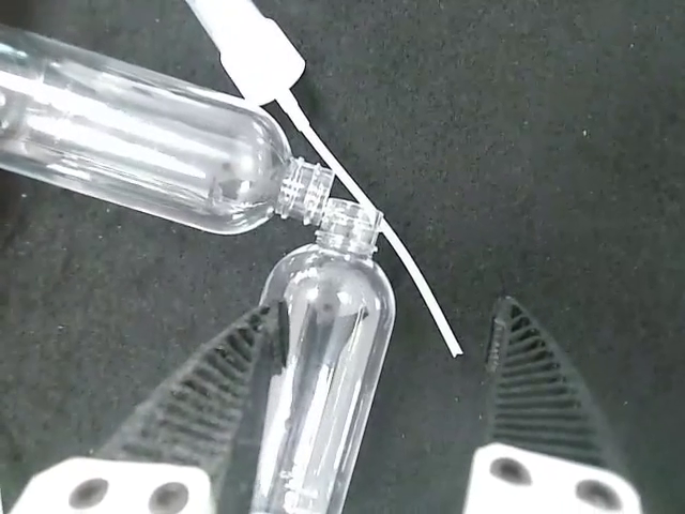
Input: How far from the camera would you say the bare bottle at (322, 354) is? I need it in mm.
Output: Its depth is about 130 mm.
Input: Please tell me the depth of point (287, 302) as seen from the camera. I need it in mm.
Output: Approximately 132 mm.
Input: How far apart are the bare bottle at (322, 354) and point (516, 55) in real space, point to point? I need it in mm.
Output: About 137 mm, straight-line.
Input: Work out how far point (593, 305) is from the camera's viewpoint. I need it in mm.
Output: I'd say 181 mm.
Input: need distance point (253, 99) to point (496, 53)
I need it in mm.
Output: About 94 mm, straight-line.
